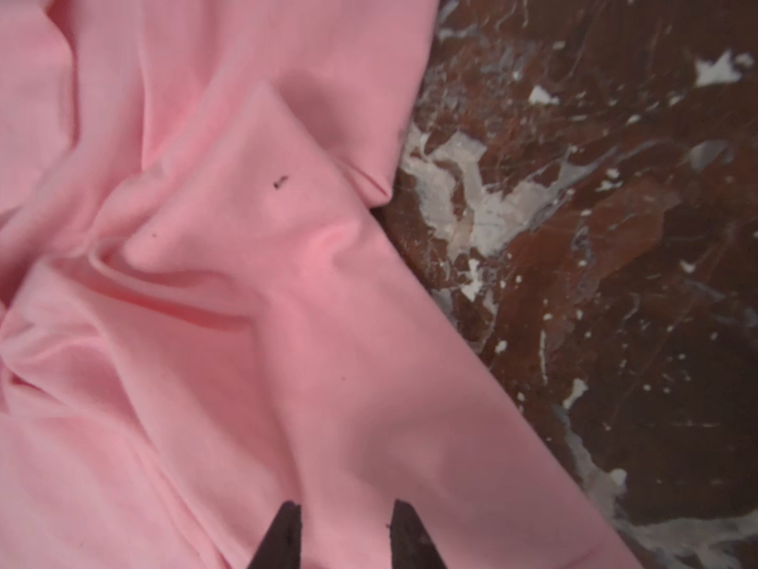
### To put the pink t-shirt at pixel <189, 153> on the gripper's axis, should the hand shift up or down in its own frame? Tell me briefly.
Move up.

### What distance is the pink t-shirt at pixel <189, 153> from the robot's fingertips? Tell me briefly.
Estimated at 11.4 cm.

